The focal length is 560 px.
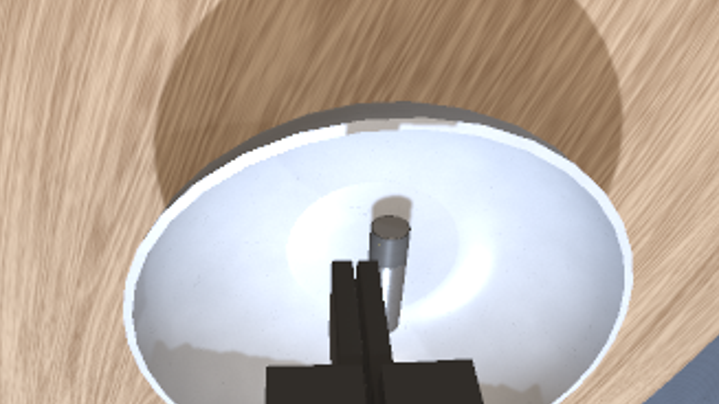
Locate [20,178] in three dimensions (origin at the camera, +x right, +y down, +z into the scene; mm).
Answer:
(-129, -8, 186)

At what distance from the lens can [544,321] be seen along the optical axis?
0.21m

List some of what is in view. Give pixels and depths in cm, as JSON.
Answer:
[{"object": "bowl", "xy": [469, 277], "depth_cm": 22.3}, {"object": "battery", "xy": [390, 260], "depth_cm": 19.6}]

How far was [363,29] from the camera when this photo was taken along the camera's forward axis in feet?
0.54

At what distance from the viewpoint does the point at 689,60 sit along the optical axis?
177 mm

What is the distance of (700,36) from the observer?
0.562 ft

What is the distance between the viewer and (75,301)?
8.90 inches

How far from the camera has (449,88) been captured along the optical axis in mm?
179

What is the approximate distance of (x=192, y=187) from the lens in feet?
0.43

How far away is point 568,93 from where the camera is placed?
182 mm
